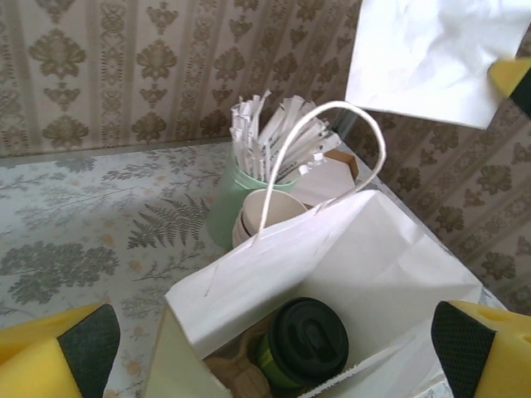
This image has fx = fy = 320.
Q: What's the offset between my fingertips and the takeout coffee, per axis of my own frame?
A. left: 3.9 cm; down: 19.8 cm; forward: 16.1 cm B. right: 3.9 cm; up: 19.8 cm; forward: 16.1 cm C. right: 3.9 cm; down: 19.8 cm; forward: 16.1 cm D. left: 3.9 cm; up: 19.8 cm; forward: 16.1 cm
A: C.
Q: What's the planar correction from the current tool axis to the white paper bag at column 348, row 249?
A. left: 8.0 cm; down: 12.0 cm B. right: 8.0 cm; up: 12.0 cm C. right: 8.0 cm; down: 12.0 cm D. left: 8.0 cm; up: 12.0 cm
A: C.
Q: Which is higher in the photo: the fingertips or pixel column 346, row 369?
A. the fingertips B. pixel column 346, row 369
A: A.
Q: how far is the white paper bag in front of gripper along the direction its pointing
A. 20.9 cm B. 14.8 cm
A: A.
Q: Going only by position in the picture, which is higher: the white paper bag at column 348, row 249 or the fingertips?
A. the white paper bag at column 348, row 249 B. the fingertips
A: A.
